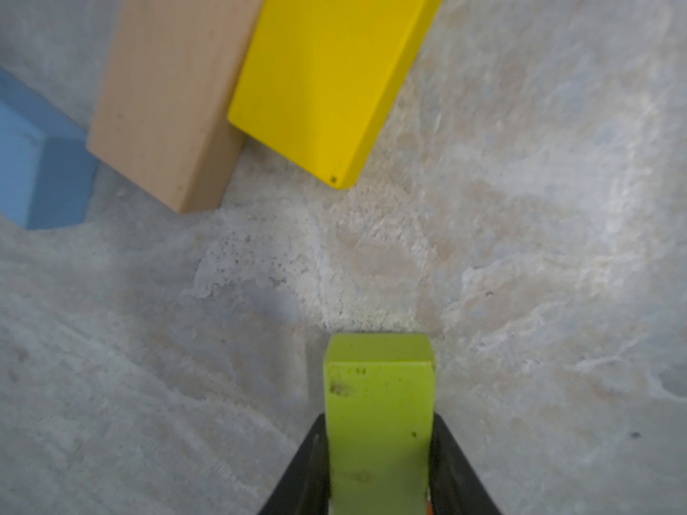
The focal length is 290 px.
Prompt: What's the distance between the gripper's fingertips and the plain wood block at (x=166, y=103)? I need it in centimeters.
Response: 10.2 centimeters

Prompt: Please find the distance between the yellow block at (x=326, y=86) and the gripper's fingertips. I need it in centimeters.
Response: 9.3 centimeters

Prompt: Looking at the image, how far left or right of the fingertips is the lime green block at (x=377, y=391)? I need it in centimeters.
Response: left 0.1 centimeters

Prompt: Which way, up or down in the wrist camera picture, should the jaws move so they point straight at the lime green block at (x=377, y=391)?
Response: up

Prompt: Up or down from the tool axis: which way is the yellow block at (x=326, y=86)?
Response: up

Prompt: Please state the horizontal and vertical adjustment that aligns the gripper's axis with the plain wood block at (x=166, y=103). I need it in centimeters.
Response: left 5.0 centimeters, then up 8.9 centimeters

